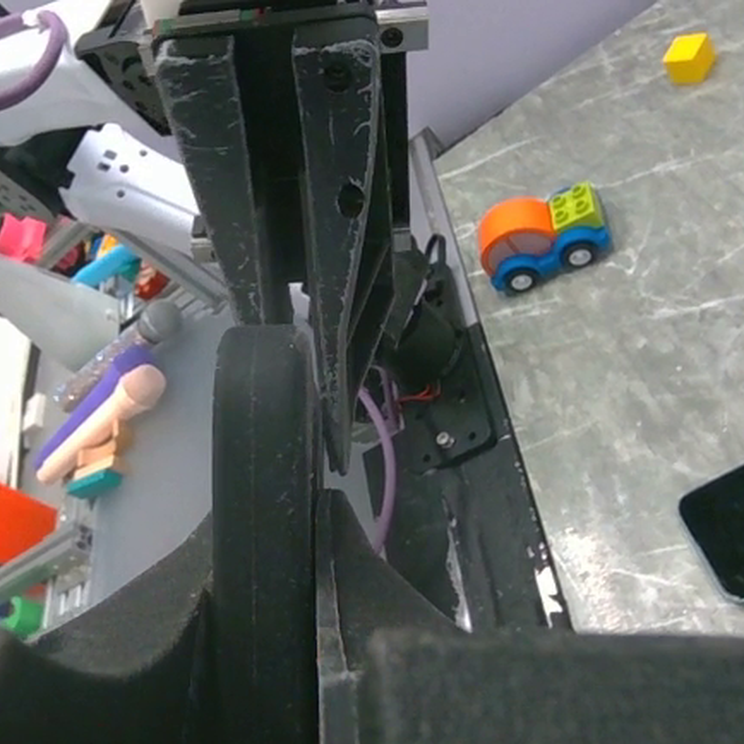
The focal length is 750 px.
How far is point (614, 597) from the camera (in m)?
0.441
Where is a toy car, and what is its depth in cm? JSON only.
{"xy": [542, 235], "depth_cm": 55.9}
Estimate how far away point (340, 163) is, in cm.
20.4
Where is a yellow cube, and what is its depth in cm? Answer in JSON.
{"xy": [690, 55], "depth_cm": 56.0}
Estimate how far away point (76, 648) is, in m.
0.072
